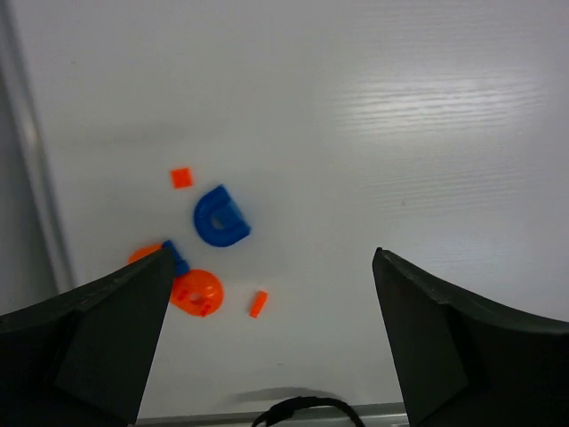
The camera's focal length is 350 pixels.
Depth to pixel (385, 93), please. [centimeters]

28.2 cm.

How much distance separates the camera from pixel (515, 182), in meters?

0.298 m.

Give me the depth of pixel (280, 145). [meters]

0.292 m.

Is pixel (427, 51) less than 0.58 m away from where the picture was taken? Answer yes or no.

Yes.

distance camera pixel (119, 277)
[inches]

4.3 in.

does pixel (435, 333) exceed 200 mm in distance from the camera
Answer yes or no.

No.

